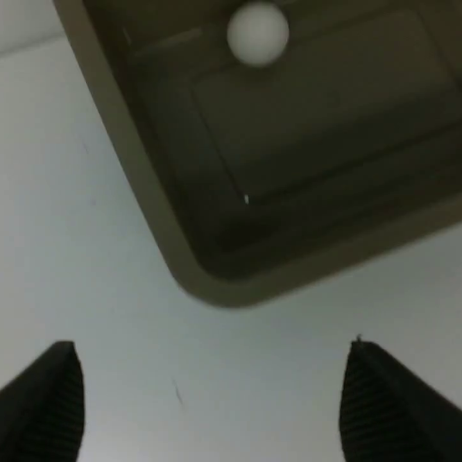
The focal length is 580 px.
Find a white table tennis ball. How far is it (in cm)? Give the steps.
Position in the image: (257, 27)
Opposite edges: (227, 34), (289, 34)
Size in the image = 289 − 227 = 62 px
Actual size ≈ 4.1 cm
Depth = focal length × actual size ÷ size in the image = 580 × 4.1 ÷ 62 = 38.4 cm
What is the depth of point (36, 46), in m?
0.401
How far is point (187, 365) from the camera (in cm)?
36.4
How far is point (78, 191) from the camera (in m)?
0.383
